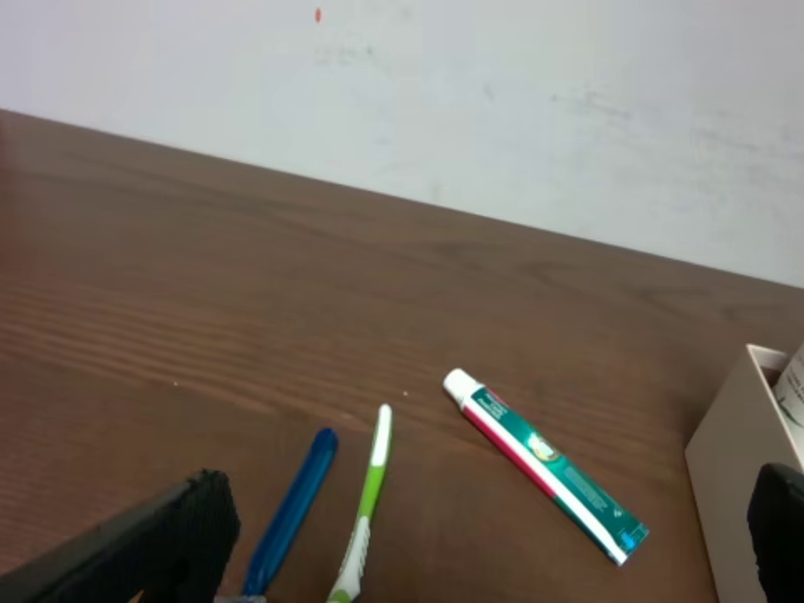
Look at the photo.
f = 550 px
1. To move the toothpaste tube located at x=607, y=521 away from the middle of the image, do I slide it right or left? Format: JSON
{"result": "right"}
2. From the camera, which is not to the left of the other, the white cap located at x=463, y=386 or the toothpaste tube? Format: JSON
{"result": "the toothpaste tube"}
